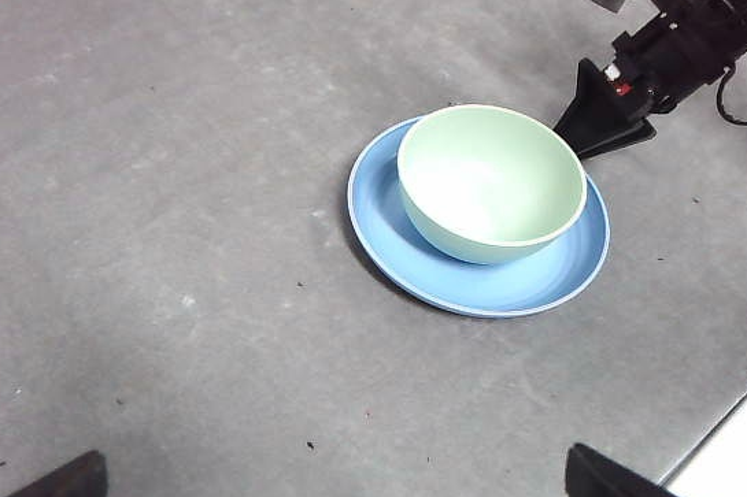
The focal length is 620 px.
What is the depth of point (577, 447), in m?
0.122
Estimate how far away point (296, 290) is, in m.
0.451
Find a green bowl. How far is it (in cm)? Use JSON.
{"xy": [495, 185], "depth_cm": 51.3}
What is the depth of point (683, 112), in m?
0.589
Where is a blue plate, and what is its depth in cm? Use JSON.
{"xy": [535, 284], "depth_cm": 46.4}
